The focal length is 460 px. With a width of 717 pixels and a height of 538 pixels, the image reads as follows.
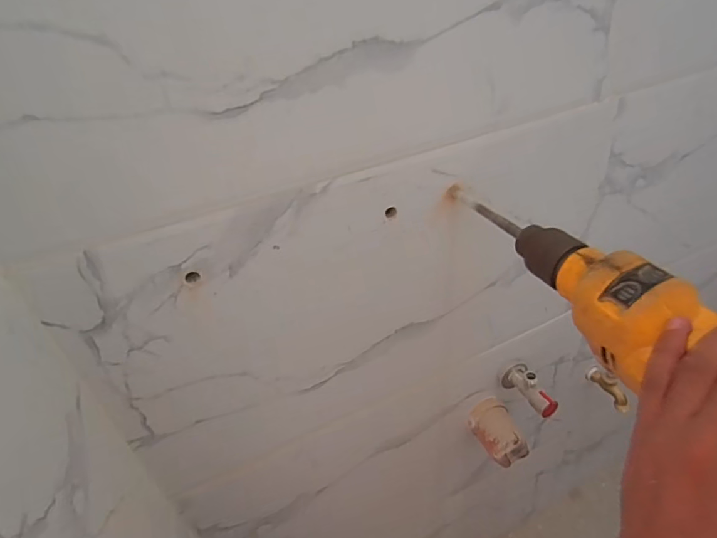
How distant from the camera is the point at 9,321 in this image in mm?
330

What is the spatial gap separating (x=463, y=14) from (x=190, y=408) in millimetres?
440

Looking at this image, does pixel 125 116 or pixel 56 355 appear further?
pixel 56 355

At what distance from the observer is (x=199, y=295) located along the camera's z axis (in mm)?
413

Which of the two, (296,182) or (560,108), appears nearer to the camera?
(296,182)

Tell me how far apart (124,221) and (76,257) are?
1.67 inches

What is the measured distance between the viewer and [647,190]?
576 millimetres

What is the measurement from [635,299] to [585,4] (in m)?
0.32

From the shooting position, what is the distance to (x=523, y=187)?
0.50 m

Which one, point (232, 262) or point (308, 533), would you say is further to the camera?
point (308, 533)

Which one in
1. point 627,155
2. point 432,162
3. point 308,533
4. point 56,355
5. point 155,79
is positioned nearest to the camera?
point 155,79

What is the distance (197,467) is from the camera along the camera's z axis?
53.9 centimetres

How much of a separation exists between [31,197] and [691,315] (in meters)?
0.43

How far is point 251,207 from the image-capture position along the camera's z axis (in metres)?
0.39

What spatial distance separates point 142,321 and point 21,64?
19.9 centimetres

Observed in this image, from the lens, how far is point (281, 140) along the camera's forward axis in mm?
374

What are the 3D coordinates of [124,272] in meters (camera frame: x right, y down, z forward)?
(-0.183, 0.003, 0.382)

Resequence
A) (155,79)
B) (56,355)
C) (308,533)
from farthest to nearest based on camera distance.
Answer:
(308,533) → (56,355) → (155,79)

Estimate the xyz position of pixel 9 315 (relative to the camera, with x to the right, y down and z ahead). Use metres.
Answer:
(-0.231, 0.031, 0.330)

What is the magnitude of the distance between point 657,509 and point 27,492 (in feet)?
1.10

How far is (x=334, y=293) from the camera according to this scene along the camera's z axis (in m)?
0.47

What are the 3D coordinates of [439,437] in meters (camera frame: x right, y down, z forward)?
(0.119, 0.246, 0.659)

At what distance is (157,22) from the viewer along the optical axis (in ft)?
1.03
